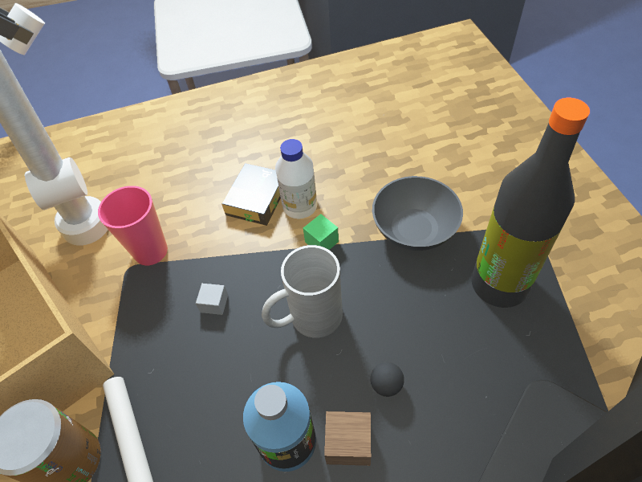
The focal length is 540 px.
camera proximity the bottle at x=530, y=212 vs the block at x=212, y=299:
the bottle
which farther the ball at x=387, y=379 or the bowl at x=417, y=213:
the bowl
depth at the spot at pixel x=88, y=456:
23.2 inches
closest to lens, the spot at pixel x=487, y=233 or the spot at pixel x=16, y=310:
the spot at pixel x=487, y=233
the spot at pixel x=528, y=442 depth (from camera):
23.3 inches
